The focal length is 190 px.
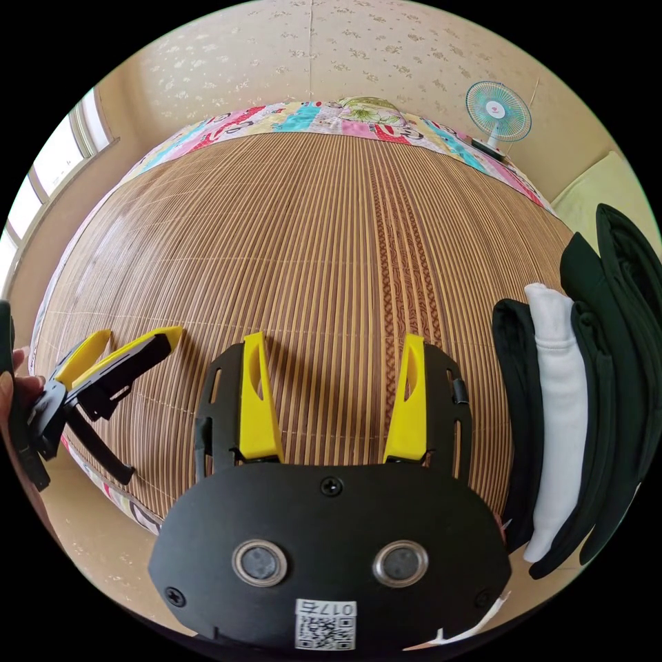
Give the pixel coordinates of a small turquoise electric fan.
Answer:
[498, 110]

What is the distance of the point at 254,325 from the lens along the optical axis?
0.433 ft

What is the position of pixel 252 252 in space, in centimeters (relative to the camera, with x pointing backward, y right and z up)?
(-15.4, -7.0, 7.5)

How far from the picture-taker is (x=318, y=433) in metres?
0.11

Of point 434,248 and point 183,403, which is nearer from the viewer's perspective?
point 183,403

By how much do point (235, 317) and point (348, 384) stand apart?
0.09m

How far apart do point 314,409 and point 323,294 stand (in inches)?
3.18

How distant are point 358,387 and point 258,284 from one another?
10.7 cm

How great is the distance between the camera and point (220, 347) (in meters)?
0.13

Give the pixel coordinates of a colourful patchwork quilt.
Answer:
(303, 118)

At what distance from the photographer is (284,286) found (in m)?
0.14

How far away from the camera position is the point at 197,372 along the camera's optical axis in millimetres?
119

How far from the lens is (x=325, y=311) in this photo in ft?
0.45

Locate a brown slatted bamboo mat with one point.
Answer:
(311, 261)

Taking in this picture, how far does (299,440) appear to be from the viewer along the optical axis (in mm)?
110

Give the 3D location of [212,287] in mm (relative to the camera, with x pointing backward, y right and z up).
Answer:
(-141, -99, 41)

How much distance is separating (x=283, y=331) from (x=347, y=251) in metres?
0.09

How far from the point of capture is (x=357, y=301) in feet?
0.46
